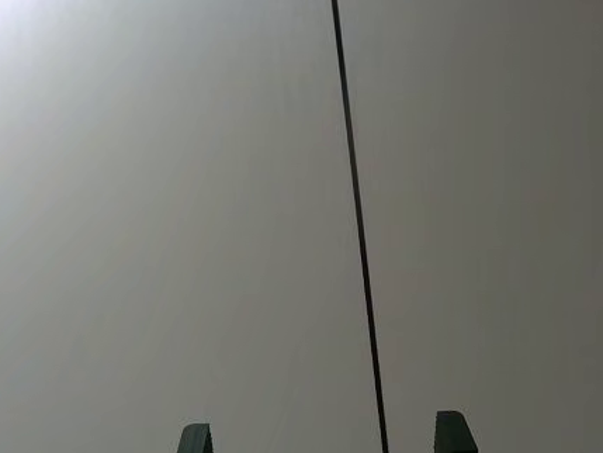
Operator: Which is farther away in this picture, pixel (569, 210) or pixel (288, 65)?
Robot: pixel (288, 65)
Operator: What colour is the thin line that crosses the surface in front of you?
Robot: The thin line is black.
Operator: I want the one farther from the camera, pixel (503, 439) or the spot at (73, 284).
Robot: spot at (73, 284)
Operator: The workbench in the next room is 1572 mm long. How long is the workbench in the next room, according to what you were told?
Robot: I was told the workbench in the next room is 1572 mm long.
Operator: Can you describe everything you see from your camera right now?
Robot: I see a smooth, plain greyish surface filling almost the whole view, with a thin, slightly slanted line running across it from top to bottom. The tips of my two gripper fingers show at the lower edge, and nothing is between them that I can see.
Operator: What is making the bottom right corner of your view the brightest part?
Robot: The brightest part of my view is actually the top left corner, not the bottom right, and I can't see what is lighting it.
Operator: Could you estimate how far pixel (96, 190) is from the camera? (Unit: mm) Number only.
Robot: 490
